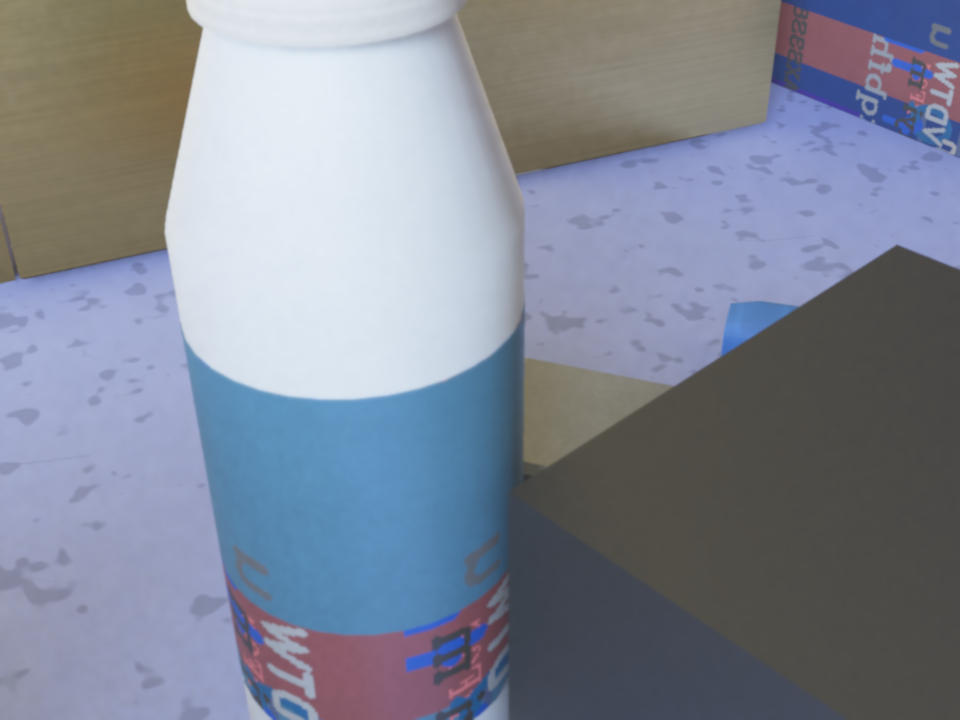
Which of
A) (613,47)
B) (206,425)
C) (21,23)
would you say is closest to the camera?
(206,425)

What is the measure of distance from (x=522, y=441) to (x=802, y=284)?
15.7cm

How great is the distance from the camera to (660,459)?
0.156 metres

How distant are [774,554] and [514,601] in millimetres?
35

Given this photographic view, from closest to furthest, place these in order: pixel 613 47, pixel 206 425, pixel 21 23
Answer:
pixel 206 425 < pixel 21 23 < pixel 613 47

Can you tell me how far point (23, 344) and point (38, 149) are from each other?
0.147 feet

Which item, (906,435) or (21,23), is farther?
(21,23)

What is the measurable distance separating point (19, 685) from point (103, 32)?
14.8 cm

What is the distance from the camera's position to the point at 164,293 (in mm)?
303

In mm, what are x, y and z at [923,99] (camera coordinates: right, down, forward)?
(126, -74, 360)

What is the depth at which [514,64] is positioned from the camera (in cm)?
32.9

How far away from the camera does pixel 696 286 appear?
30.3cm

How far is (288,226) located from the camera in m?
0.131

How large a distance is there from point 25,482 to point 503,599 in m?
0.118

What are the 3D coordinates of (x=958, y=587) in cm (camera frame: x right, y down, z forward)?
(5.2, 2.5, 13.7)

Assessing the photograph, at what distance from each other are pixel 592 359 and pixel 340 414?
5.62 inches

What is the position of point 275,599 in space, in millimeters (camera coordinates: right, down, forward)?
(-26, 31, 162)

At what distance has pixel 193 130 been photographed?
0.449ft

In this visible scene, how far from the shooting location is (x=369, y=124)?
0.129m

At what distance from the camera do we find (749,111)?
36.9cm

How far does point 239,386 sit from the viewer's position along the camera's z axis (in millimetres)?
143

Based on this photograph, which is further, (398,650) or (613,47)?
(613,47)
